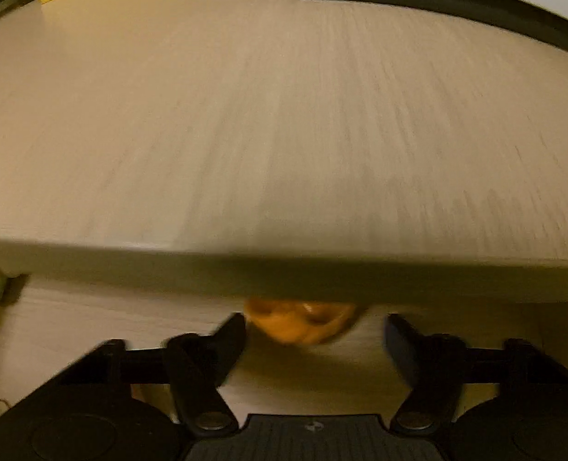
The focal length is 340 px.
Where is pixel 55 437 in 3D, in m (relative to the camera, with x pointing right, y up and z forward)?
(-0.044, -0.038, 0.045)

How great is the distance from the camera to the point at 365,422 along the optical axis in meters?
0.06

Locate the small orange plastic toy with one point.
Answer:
(301, 318)

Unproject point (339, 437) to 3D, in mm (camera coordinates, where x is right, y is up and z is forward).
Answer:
(9, -37, 52)

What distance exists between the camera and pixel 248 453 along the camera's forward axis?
4.9 centimetres

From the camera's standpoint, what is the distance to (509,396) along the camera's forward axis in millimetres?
54

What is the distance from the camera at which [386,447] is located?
0.05m

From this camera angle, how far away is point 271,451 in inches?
1.96

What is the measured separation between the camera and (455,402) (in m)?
0.06

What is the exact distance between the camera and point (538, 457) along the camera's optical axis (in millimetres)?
36

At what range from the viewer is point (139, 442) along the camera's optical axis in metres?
0.05

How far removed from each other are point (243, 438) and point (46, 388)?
0.05 m

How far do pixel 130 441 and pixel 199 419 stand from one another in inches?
0.60

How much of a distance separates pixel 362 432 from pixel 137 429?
0.140 ft
